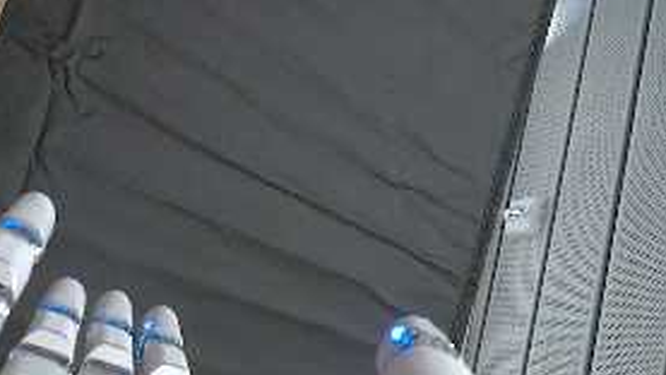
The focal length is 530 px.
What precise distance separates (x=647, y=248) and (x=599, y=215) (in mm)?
198

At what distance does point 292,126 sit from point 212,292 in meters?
0.28

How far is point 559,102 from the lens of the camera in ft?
7.32

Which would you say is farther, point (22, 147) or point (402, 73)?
point (402, 73)

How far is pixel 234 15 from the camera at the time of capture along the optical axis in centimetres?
83.1

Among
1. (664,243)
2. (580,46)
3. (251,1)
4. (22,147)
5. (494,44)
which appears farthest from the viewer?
(580,46)

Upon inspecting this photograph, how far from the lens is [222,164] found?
0.78 metres

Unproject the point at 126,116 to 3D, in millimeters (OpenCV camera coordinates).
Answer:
(-280, -90, 700)

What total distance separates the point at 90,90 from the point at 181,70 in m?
0.14

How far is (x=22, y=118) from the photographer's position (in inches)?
24.18

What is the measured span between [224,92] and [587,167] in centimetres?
152.0

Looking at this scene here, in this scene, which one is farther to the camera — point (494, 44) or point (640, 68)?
point (640, 68)

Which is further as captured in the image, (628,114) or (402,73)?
(628,114)

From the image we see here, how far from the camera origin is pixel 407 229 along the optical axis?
3.188 ft

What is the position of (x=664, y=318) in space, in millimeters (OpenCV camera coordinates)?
(826, 329, 1568)

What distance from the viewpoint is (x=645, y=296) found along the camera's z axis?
163.8 cm

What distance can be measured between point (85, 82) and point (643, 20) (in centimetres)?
191.3

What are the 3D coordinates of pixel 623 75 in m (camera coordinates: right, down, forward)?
(0.882, -0.299, 2.037)

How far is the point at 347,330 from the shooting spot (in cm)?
87.8

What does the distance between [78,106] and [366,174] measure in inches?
18.78

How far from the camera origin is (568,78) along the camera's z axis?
7.371 ft

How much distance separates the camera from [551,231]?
6.539 feet

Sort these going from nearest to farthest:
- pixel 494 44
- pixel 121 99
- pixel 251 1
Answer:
pixel 121 99 → pixel 251 1 → pixel 494 44
